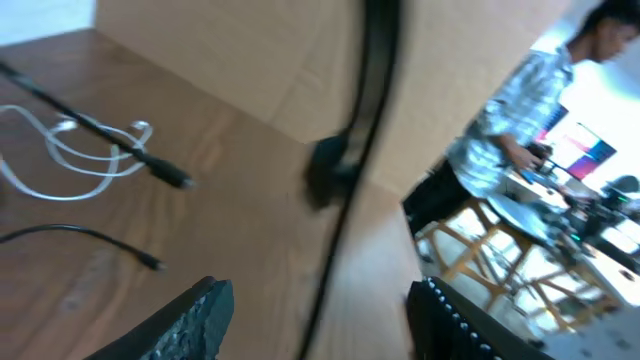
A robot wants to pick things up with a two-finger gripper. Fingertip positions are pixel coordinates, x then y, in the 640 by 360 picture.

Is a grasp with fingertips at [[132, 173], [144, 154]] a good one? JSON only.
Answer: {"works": true}

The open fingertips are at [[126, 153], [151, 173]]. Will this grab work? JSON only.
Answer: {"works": false, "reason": "too_narrow"}

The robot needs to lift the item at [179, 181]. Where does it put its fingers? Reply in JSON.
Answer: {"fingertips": [[134, 173], [159, 156]]}

